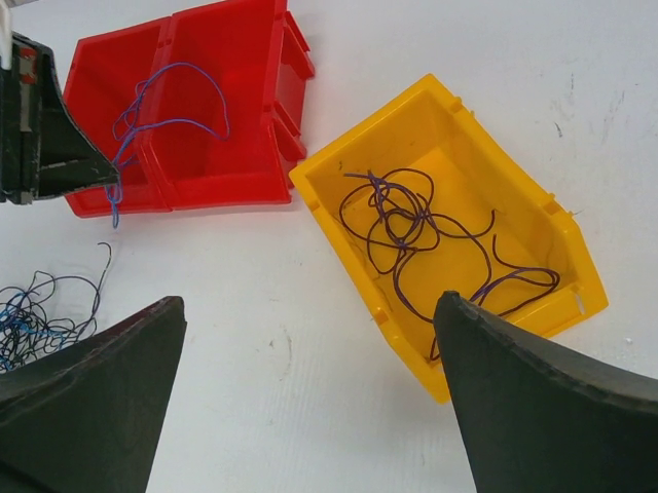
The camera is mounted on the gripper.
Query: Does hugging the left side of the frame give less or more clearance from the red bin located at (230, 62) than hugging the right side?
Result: less
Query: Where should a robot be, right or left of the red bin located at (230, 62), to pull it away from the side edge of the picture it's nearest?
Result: right
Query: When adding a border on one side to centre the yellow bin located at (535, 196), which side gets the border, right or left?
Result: right
